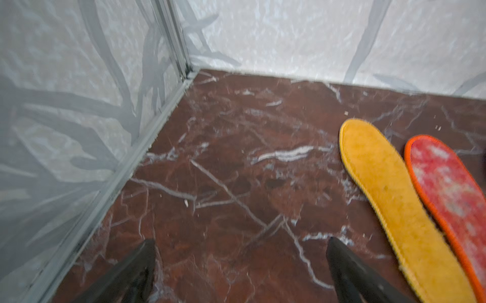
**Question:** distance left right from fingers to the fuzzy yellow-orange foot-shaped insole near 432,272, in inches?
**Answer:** right 7.4

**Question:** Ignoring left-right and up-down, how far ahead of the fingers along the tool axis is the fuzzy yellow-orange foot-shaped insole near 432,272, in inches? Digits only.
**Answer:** 1.4

